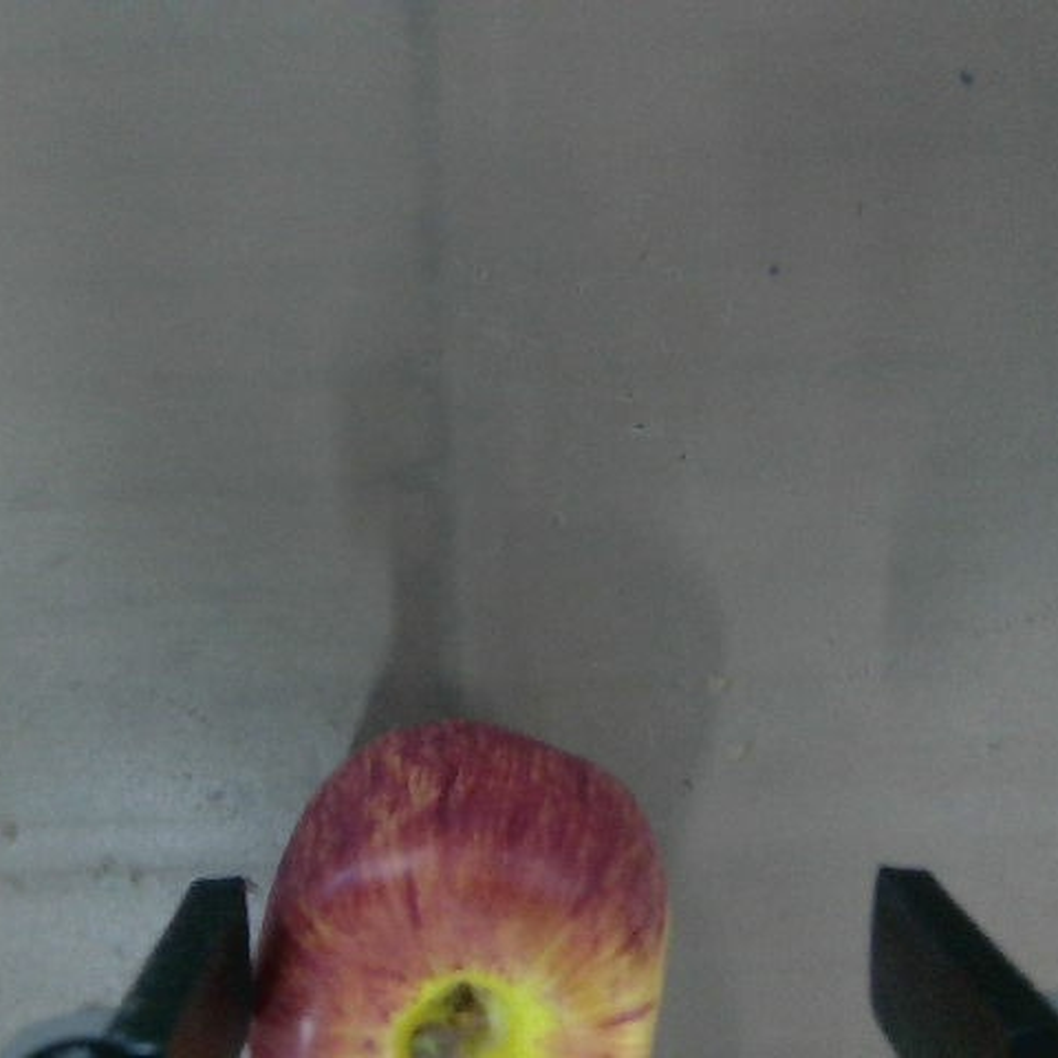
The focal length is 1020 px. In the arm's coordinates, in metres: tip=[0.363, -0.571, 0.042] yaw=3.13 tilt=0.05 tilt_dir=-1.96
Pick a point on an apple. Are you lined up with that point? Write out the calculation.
Apple: at (463, 882)
Where the gripper would land: (554, 900)
Gap right in the picture ≈ -0.014 m
Gap up in the picture ≈ 0.013 m
Picture right, in the arm's axes = (cos(yaw), sin(yaw)) = (cos(3.13), sin(3.13)) = (-1.000, 0.012)
Picture up, in the arm's axes = (-sin(yaw), cos(yaw)) = (-0.012, -1.000)
Move = gap right × picture right + gap up × picture up = -0.014 × (-1.000, 0.012) + 0.013 × (-0.012, -1.000) = (0.014, -0.013) m
New position = tip + move = (0.363, -0.571) + (0.014, -0.013) = (0.377, -0.584) m
Distance to move = √(0.014² + (-0.013)²) = 0.019 m
Lined up (within 0.02 m)? 0.019 < 0.02, so yes
